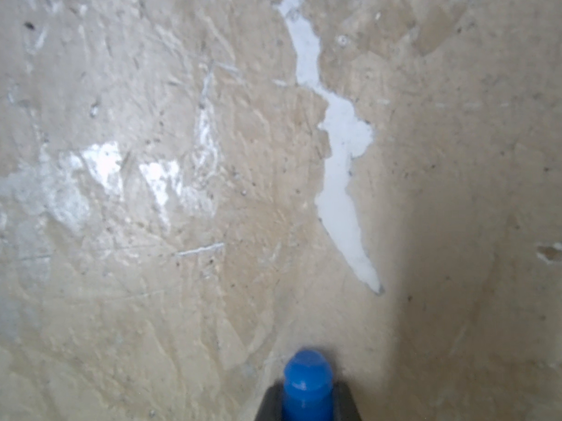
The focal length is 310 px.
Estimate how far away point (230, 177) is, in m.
0.083
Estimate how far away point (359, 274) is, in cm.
9.1
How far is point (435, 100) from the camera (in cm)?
8.2
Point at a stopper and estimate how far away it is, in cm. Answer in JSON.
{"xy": [307, 412], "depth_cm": 8.5}
